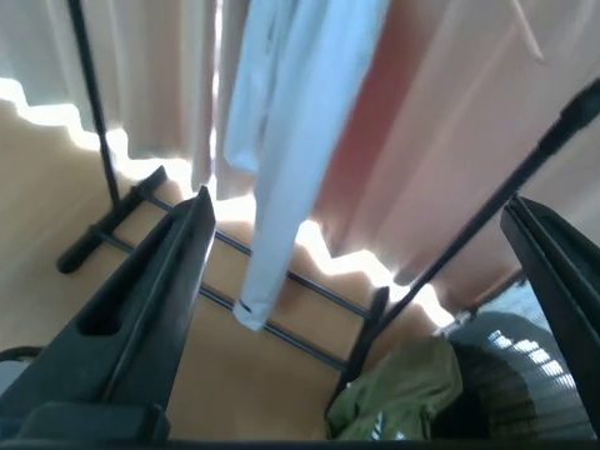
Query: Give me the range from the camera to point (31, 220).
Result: 102.0 cm
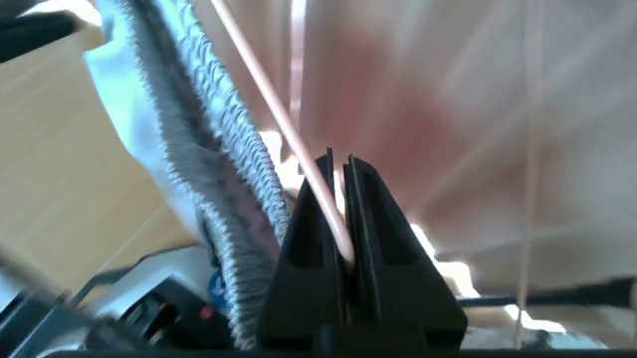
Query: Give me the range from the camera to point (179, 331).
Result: 77.1 cm
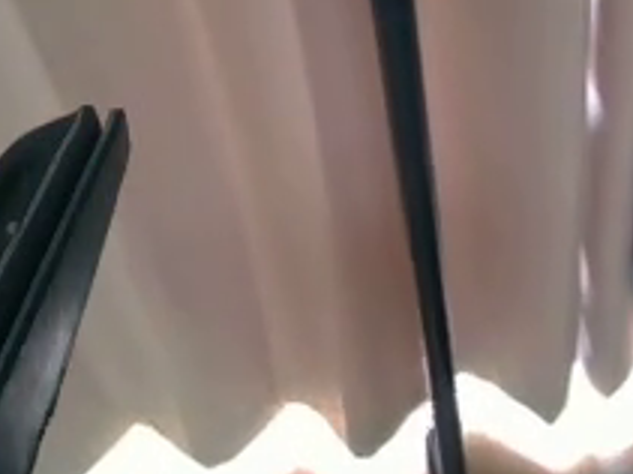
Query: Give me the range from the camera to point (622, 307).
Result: 91.9 cm
